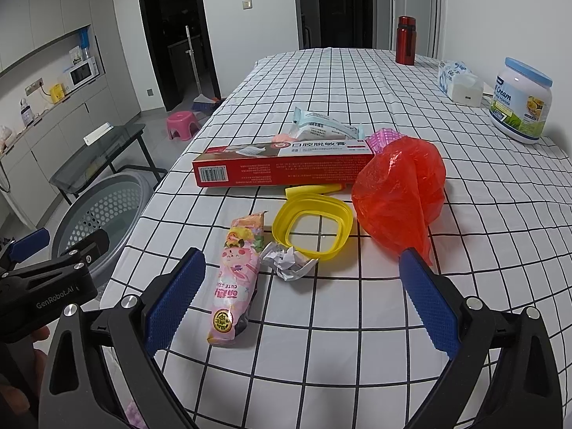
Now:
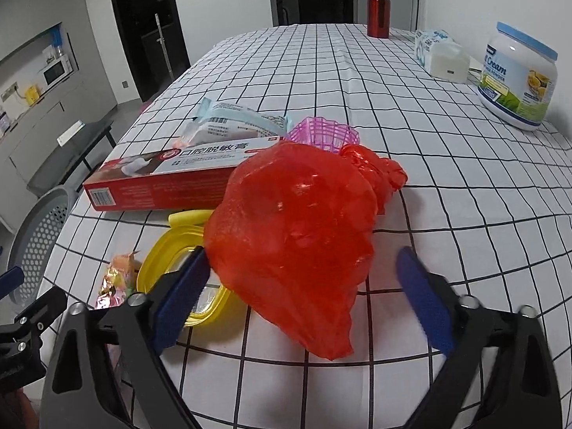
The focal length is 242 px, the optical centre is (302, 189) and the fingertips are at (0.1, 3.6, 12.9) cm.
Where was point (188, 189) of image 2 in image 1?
[307, 169]
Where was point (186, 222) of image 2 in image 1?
[307, 192]
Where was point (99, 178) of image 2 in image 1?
[213, 158]
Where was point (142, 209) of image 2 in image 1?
[255, 185]
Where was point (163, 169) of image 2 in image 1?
[286, 153]
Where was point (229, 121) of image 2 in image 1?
[325, 126]
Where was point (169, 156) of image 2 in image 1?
[282, 146]
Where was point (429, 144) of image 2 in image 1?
[455, 152]
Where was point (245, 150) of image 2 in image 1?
[347, 146]
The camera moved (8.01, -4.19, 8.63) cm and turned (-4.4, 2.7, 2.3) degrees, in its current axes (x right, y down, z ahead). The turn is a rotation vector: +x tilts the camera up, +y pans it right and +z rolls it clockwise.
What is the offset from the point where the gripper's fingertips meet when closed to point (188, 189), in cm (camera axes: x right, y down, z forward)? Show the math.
Same point in image 1: (307, 169)
Lens distortion: too large to triangulate
Depth by eye ~ 17.4 cm
Right of the camera ~ -9.0 cm
Down from the camera ~ 0.0 cm
Offset = (right, down, depth) - fingertips = (-9.0, 0.0, 17.4) - (0.1, 3.6, 12.9) = (-9.1, -3.6, 4.5) cm
Is that point where the fingertips would close? no
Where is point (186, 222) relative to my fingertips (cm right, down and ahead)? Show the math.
Same point in image 1: (307, 192)
Lens distortion: too large to triangulate
Depth by eye ~ 17.8 cm
Right of the camera ~ -9.4 cm
Down from the camera ~ 2.6 cm
Offset = (right, down, depth) - fingertips = (-9.4, 2.6, 17.8) - (0.1, 3.6, 12.9) = (-9.5, -1.0, 4.9) cm
Is that point where the fingertips would close? no
